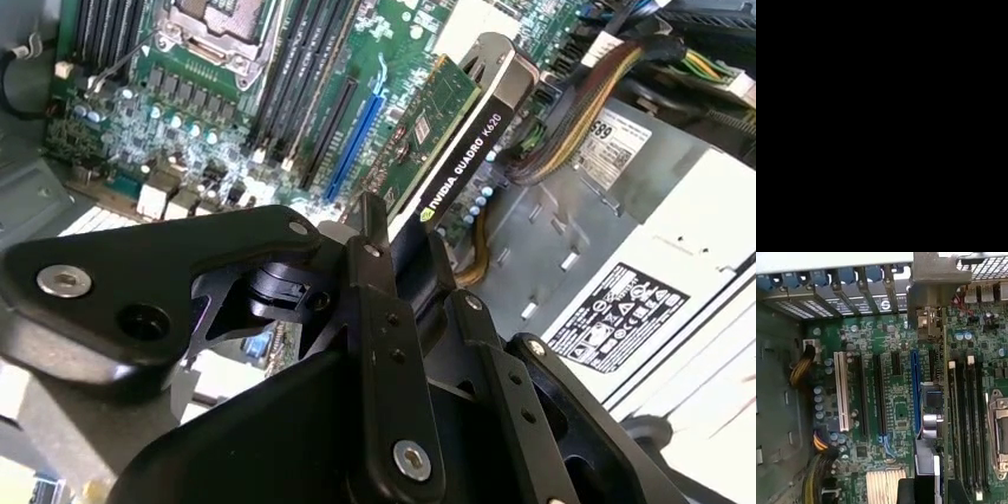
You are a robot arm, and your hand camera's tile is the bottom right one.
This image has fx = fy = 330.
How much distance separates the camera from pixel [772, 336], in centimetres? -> approximately 29.5 cm
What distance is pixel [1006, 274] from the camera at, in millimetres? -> approximately 301 mm
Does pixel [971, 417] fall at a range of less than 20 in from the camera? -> yes
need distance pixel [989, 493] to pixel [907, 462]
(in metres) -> approximately 0.098 m
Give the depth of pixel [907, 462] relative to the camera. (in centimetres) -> approximately 36.3 cm
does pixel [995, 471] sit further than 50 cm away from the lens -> no
